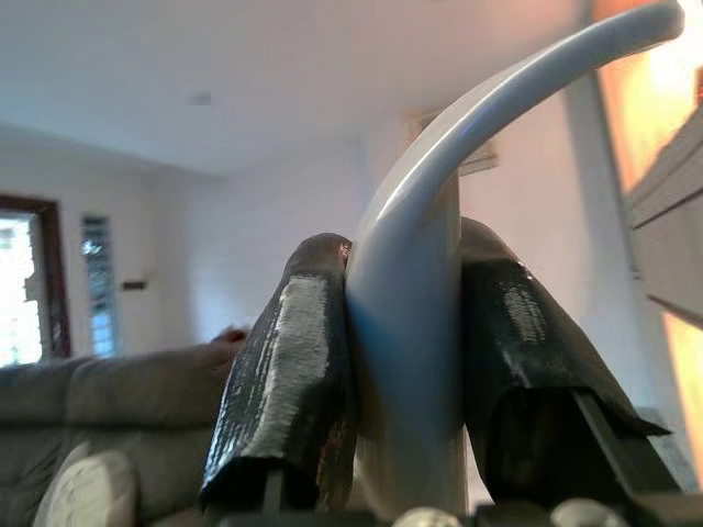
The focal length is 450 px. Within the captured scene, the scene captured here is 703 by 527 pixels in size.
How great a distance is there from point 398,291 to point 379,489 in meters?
0.04

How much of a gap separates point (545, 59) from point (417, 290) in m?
0.04

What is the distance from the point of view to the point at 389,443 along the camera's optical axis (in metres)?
0.07

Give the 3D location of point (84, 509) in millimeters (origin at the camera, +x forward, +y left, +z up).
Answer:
(897, 542, -510)

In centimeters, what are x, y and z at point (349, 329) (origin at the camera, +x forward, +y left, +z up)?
(7.0, 0.0, -1.1)

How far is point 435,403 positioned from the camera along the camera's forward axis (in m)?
0.07

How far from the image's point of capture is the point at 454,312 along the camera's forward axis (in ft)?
0.23

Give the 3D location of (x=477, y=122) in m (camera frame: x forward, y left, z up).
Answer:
(0.061, -0.017, 0.018)

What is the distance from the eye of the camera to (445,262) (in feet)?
0.22

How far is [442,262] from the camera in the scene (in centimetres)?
6.6

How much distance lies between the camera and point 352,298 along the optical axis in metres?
0.07

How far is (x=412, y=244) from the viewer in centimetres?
6.4

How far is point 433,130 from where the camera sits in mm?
68

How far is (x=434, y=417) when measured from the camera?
73 millimetres
